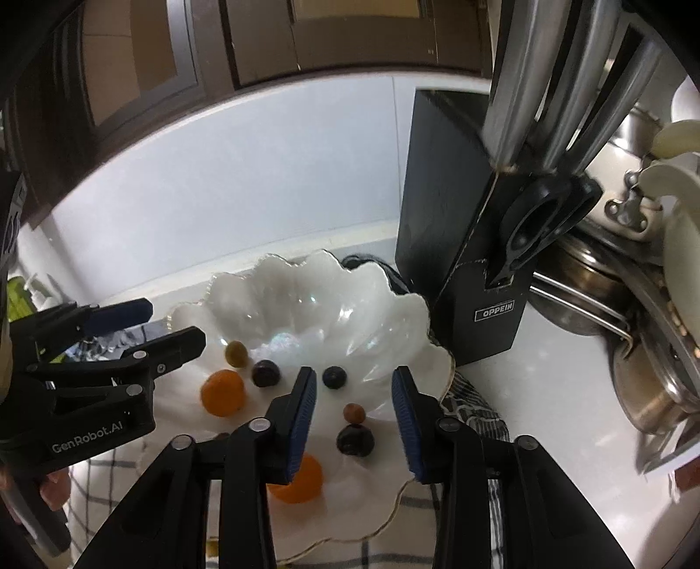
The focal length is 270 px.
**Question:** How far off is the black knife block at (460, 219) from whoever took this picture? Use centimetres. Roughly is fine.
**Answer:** 15 cm.

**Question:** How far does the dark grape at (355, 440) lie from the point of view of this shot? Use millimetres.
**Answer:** 185 mm.

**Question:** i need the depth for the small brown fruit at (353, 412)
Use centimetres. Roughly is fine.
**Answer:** 20 cm.

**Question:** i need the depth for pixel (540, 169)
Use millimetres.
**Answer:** 99 mm.

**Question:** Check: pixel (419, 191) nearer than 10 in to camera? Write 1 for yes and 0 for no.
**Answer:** 1

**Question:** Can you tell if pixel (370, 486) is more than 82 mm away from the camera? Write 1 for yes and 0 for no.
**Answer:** 1

